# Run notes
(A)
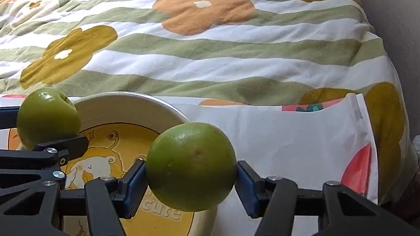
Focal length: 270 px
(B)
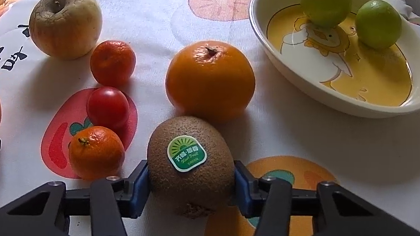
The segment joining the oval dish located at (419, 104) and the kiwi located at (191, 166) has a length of 0.178 m.
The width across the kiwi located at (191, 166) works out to 0.040 m.
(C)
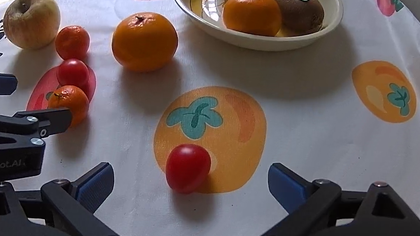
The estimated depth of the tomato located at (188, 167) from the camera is 0.174 m.
